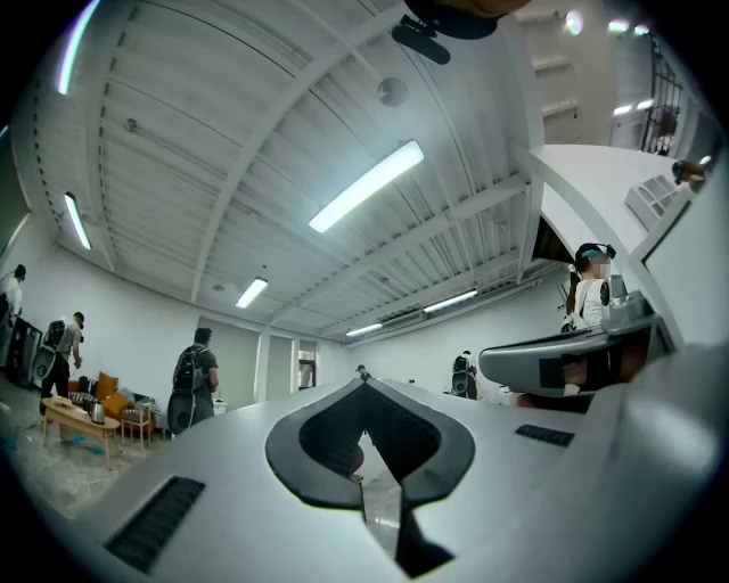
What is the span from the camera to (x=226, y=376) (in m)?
3.057

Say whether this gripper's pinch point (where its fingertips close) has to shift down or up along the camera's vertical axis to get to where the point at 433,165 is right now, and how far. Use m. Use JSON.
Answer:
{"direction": "up", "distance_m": 1.163}

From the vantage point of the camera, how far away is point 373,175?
1189 mm

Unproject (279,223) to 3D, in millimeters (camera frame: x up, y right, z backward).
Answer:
(814, -995, -1834)

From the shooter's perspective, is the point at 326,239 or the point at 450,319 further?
the point at 450,319

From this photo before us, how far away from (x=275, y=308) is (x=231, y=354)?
1568 mm

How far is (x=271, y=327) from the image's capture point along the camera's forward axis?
14.208 feet

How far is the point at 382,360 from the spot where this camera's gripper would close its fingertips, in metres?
5.675

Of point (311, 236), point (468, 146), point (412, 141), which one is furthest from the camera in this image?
point (311, 236)

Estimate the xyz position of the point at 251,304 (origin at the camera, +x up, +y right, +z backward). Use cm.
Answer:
(-27.6, -258.4, -353.0)

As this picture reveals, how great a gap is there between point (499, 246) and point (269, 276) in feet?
13.181

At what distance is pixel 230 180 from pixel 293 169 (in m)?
0.566

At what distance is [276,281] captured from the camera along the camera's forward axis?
287.5 cm

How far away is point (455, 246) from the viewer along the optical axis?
247.9 centimetres

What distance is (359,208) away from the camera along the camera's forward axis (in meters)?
1.808

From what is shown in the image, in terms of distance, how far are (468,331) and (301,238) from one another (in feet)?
14.466

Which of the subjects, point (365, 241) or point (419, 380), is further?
point (419, 380)

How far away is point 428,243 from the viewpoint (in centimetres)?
238.5

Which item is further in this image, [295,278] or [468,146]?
[295,278]

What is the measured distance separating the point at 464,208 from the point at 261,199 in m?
2.242

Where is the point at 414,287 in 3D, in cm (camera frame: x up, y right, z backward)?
(10.5, 104.0, -349.4)

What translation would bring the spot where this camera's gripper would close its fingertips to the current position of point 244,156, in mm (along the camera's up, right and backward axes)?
(1115, -938, -856)

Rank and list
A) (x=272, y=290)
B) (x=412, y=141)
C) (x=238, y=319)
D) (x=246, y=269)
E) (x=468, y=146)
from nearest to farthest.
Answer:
(x=412, y=141), (x=468, y=146), (x=246, y=269), (x=272, y=290), (x=238, y=319)

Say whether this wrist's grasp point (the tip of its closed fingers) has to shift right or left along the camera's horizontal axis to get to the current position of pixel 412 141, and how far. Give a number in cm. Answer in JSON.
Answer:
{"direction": "right", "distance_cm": 33.9}

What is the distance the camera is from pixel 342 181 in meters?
1.497

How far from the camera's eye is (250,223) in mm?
1747

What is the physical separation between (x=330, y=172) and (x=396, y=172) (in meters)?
0.637
